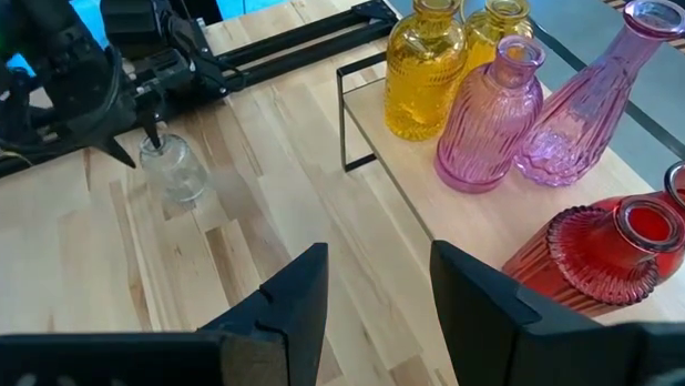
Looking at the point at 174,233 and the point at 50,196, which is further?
the point at 50,196

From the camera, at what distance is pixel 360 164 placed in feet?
1.682

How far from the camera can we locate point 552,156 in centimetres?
29.8

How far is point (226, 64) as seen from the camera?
1.956 ft

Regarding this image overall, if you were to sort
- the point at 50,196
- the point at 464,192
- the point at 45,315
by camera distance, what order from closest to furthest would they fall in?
the point at 464,192, the point at 45,315, the point at 50,196

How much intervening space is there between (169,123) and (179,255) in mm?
227

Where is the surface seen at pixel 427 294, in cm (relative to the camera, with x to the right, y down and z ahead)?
(10.0, 11.9, 41.9)

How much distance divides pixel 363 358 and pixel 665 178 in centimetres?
31.1

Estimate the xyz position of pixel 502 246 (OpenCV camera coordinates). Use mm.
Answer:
(132, 44, 293)

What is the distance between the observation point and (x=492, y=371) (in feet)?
0.222

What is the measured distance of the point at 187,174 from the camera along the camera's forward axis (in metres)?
0.464

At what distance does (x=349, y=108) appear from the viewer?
373 millimetres

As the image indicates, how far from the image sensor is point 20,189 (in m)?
0.514

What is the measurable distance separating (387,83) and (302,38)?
0.384m

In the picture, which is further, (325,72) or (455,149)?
(325,72)

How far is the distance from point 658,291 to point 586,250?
0.148m

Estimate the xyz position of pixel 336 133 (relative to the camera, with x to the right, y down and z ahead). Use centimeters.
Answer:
(-0.9, -8.9, 54.2)

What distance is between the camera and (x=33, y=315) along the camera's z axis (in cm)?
42.5

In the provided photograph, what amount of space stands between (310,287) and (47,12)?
354mm

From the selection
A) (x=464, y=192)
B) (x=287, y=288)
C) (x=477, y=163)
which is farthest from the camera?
(x=464, y=192)

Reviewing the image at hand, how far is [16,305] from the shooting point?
432mm

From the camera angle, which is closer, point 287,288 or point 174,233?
point 287,288

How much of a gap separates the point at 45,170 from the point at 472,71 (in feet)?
1.963
